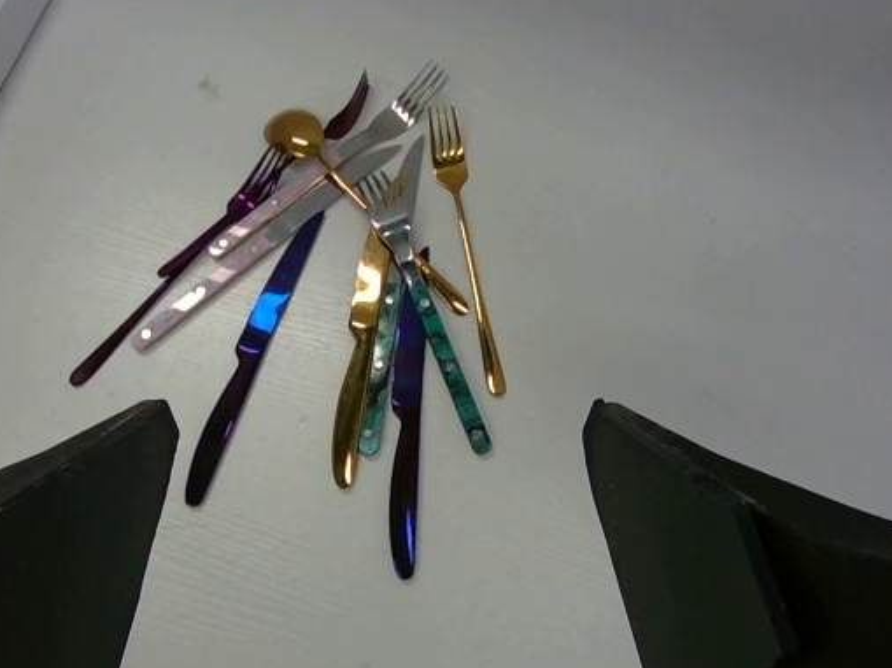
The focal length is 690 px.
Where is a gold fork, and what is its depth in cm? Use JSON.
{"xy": [447, 151], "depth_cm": 49.8}
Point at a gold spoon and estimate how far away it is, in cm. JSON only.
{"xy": [293, 130], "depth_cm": 50.5}
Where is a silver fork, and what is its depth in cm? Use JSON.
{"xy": [386, 209], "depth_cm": 48.3}
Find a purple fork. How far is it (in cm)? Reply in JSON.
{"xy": [272, 163], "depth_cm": 50.0}
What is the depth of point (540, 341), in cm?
45.1
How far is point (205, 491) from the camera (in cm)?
42.6
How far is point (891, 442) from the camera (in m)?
0.42
